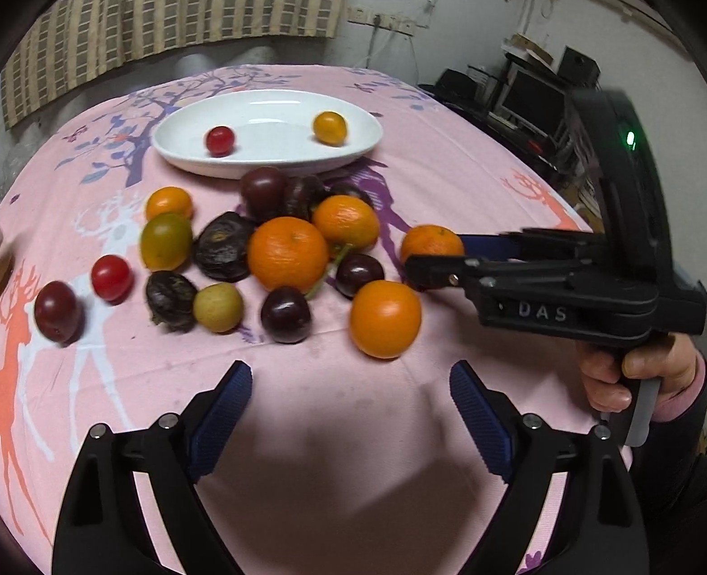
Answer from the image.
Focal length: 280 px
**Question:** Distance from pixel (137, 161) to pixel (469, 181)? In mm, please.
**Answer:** ~388 mm

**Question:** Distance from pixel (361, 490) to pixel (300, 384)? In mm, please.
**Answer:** ~60 mm

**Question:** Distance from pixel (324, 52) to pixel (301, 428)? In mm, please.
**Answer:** ~1279 mm

